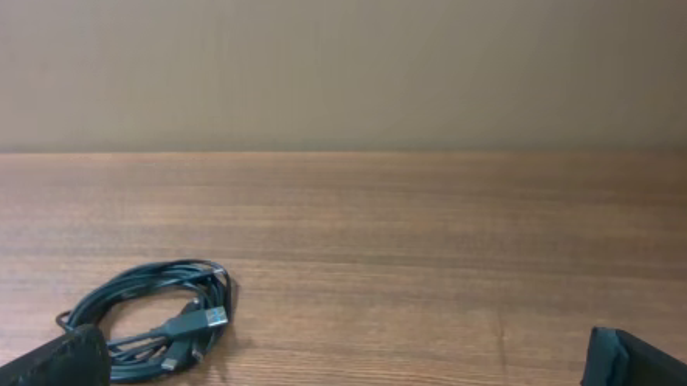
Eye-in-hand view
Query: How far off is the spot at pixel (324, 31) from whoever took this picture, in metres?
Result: I'd estimate 0.586 metres.
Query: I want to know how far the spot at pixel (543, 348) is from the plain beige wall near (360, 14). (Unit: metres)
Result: Just about 0.405 metres.
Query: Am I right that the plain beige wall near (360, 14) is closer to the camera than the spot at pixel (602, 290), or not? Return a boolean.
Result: False
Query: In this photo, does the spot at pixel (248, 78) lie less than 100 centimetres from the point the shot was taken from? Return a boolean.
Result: True
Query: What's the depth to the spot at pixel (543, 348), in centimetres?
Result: About 33.8 centimetres from the camera.
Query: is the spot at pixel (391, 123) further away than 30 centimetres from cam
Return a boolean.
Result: True
